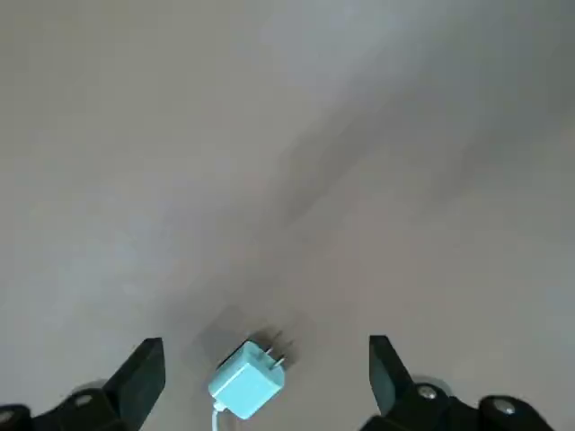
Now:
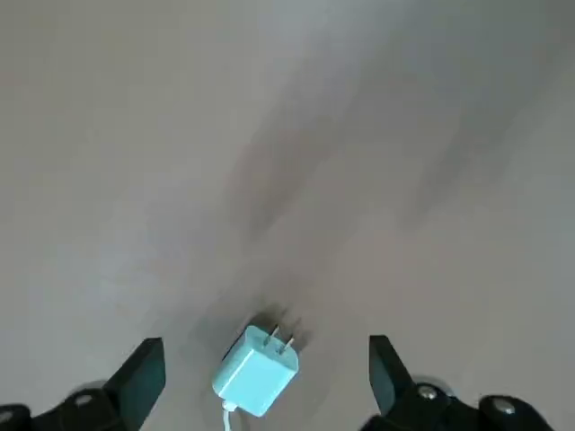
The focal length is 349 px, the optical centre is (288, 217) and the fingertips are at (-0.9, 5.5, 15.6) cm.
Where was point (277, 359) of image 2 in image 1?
[267, 374]
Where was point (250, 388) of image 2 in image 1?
[241, 394]
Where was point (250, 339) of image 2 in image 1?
[246, 354]
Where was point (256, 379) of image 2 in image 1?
[247, 388]
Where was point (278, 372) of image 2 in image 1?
[266, 385]
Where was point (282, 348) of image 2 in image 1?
[273, 365]
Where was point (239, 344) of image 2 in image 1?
[236, 356]
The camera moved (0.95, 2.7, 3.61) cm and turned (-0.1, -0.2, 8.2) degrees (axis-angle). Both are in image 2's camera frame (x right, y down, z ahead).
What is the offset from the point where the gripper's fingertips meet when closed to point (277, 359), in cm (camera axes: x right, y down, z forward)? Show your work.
Match in image 1: (267, 374)
Lens distortion: small
With the camera's turn undone = (267, 374) rotated by (0.1, 0.2, -8.2) degrees = (291, 375)
Parallax in y = 375 - 359 = 16 px
Pixels from centre = 375 - 217 = 158 px
Depth = (focal length * move down - pixels from centre * move ahead) / parallax = (349 * 2.7 - 158 * 3.61) / 16 = (942.3 - 570.38) / 16 = 371.92 / 16 = 23.2 cm
Right of the camera = (x - centre x) * depth / focal length = (277 - 288) * 23.2 / 349 = -0.7 cm
Down from the camera = (y - centre y) * depth / focal length = (359 - 217) * 23.2 / 349 = 9.4 cm
Offset = (right, down, depth) - fingertips = (-0.7, 9.4, 23.2) - (-0.9, 5.5, 15.6) = (0.2, 3.9, 7.6) cm
Would the fingertips close on that exact spot? no
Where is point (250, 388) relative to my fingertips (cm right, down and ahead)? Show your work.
Match in image 1: (241, 394)
Lens distortion: small
With the camera's turn undone = (241, 394) rotated by (0.1, 0.2, -8.2) degrees = (268, 398)
Parallax in x = 268 - 250 = 18 px
Pixels from centre = 268 - 288 = -20 px
Depth = (focal length * move right - pixels from centre * move ahead) / parallax = (349 * 0.95 - (-20) * 3.61) / 18 = (331.55 - (-72.2)) / 18 = 403.75 / 18 = 22.4 cm
Right of the camera = (x - centre x) * depth / focal length = (250 - 288) * 22.4 / 349 = -2.4 cm
Down from the camera = (y - centre y) * depth / focal length = (388 - 217) * 22.4 / 349 = 11.0 cm
Offset = (right, down, depth) - fingertips = (-2.4, 11.0, 22.4) - (-0.9, 5.5, 15.6) = (-1.5, 5.5, 6.8) cm
Would the fingertips close on that exact spot? no
